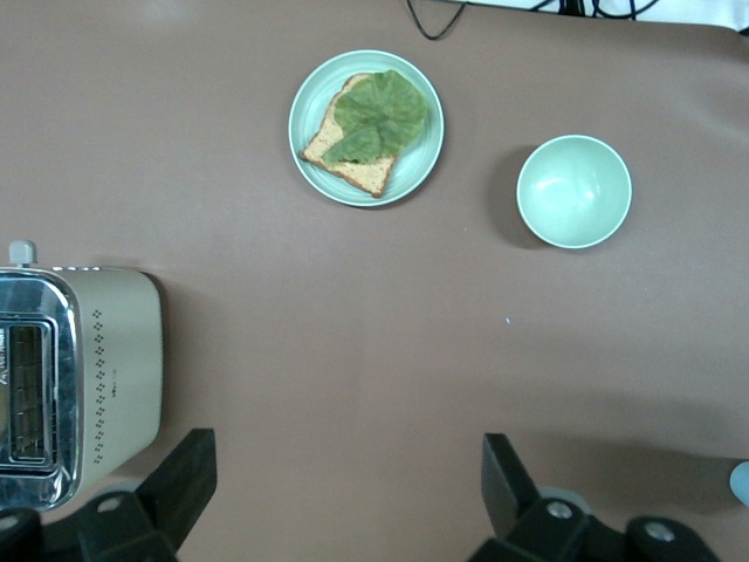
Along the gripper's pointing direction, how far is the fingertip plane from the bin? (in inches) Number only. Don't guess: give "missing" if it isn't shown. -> missing
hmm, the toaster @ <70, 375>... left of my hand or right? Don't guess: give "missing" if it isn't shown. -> left
